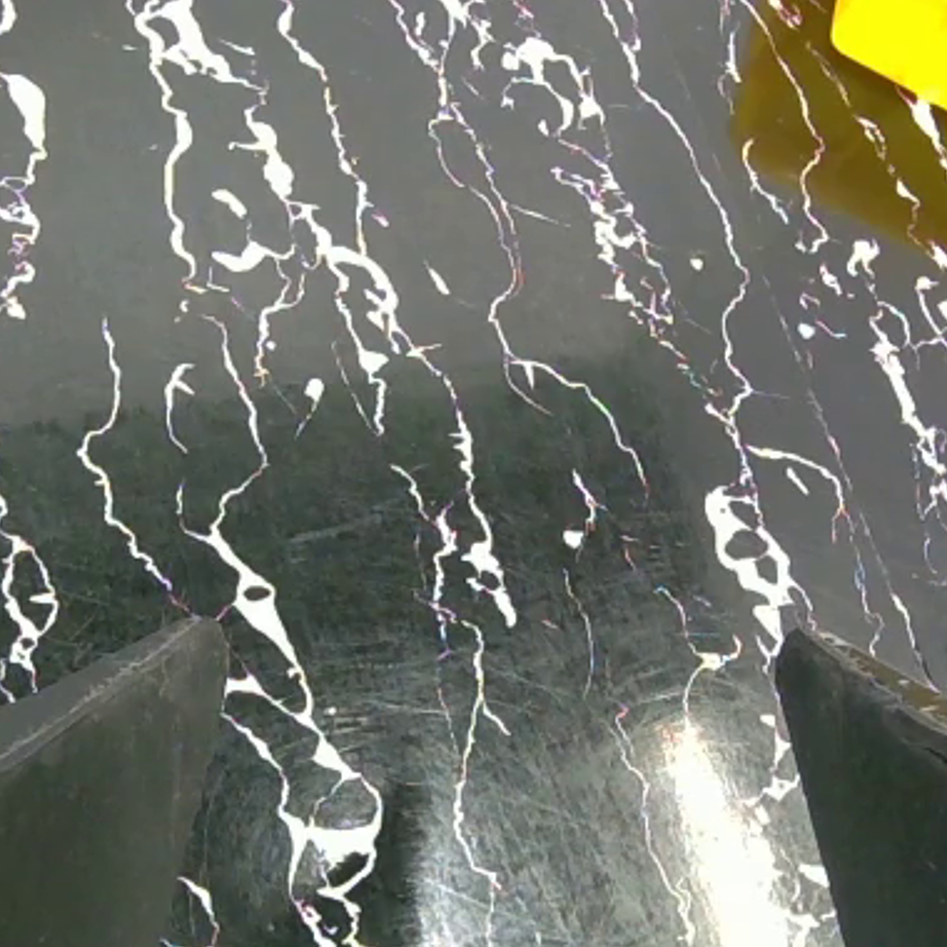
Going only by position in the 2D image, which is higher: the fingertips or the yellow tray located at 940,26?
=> the yellow tray located at 940,26
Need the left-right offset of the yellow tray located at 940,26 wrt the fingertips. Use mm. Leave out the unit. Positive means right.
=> +176
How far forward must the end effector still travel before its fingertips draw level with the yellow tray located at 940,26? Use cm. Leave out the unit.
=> 33.6
